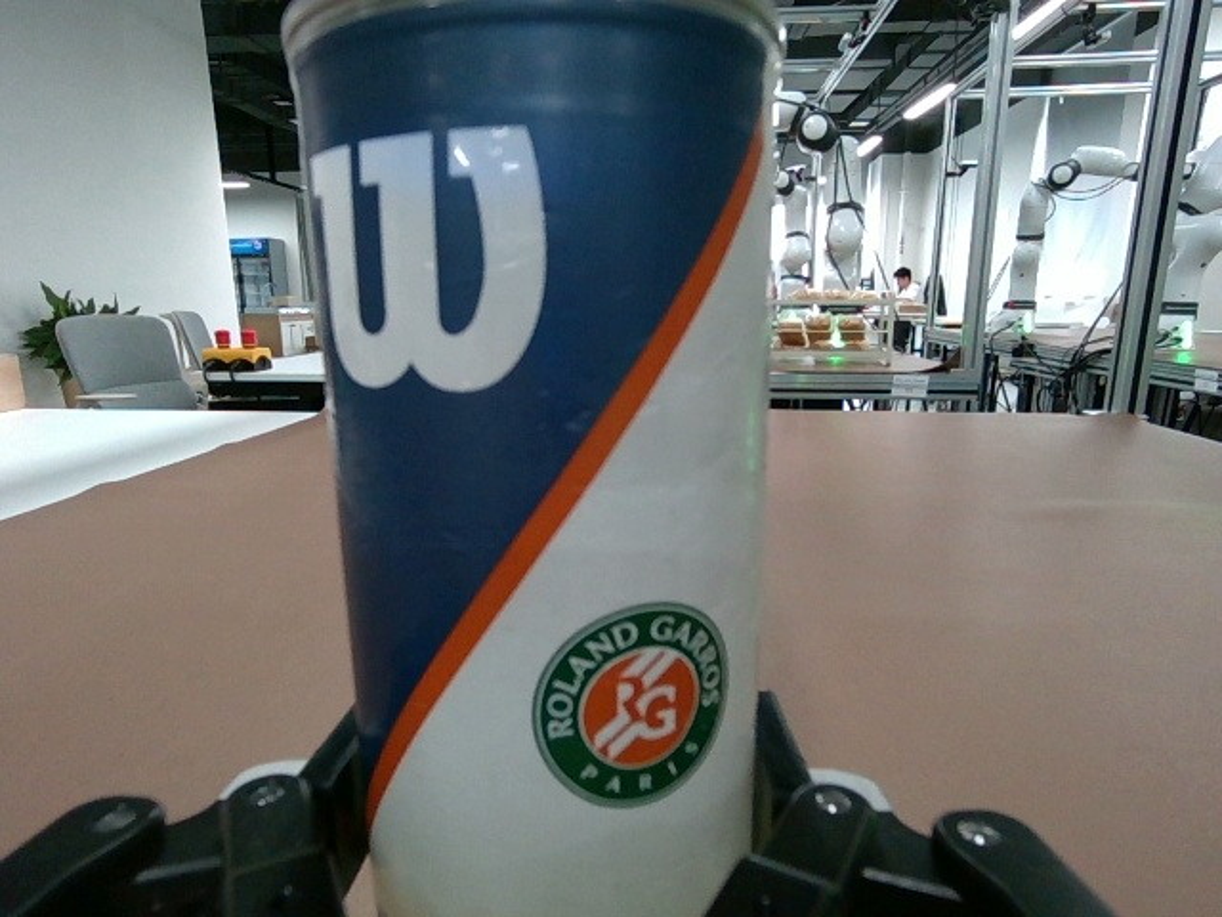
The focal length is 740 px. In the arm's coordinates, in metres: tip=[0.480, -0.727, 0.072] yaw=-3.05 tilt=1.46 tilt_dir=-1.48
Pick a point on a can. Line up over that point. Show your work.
Can: pixel (541, 190)
Going straight down, the gripper lands: below the picture
Gap right in the picture ≈ 0.002 m
Gap up in the picture ≈ -0.052 m, after correcting for the viewing angle (in raw pixels, the point is above the landing spot)
Picture right, in the arm's axes = (cos(yaw), sin(yaw)) = (cos(-3.05), sin(-3.05)) = (-0.996, -0.091)
Picture up, in the arm's axes = (-sin(yaw), cos(yaw)) = (0.091, -0.996)
Move = gap right × picture right + gap up × picture up = 0.002 × (-0.996, -0.091) + (-0.052) × (0.091, -0.996) = (-0.007, 0.052) m
New position = tip + move = (0.480, -0.727) + (-0.007, 0.052) = (0.473, -0.675) m
Length of the move = √((-0.007)² + 0.052²) = 0.052 m
Lined up before moving (within 0.02 m)? 0.052 ≥ 0.02, so no
